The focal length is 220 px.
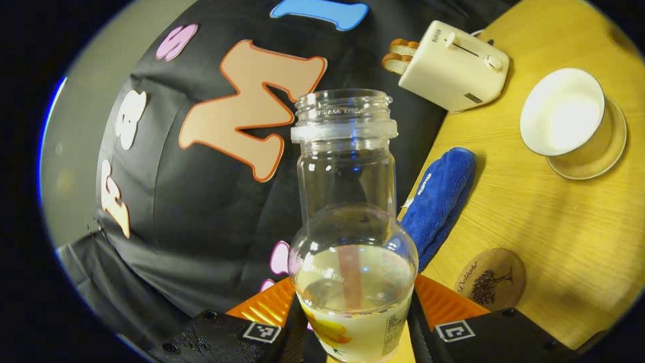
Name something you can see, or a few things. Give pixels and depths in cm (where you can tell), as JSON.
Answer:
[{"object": "open white teacup", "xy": [563, 114]}, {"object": "round brown coaster", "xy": [491, 277], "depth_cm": 12.5}, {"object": "toaster", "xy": [452, 67], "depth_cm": 22.5}]

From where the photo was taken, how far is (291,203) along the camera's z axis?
20.39 inches

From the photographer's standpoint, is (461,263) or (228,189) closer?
(461,263)

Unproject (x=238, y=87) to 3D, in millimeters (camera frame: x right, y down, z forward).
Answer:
(-226, -267, 475)

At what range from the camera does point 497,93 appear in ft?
0.702

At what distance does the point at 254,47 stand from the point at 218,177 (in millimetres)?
408

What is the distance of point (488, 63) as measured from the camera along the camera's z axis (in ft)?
0.645

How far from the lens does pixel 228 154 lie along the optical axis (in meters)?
0.516

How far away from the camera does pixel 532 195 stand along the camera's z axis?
118mm

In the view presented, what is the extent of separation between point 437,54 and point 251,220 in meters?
0.566

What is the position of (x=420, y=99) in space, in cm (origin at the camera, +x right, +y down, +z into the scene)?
(22.6, -22.6, 44.0)

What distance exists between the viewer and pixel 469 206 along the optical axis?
0.719ft

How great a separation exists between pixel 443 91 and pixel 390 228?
35.9 centimetres

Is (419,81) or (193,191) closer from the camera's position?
(419,81)

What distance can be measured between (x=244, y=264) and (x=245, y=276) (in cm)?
4.9

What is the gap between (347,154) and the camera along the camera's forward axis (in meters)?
0.075

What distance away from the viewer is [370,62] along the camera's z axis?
17.44 inches

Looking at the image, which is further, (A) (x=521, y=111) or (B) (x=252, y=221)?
(B) (x=252, y=221)
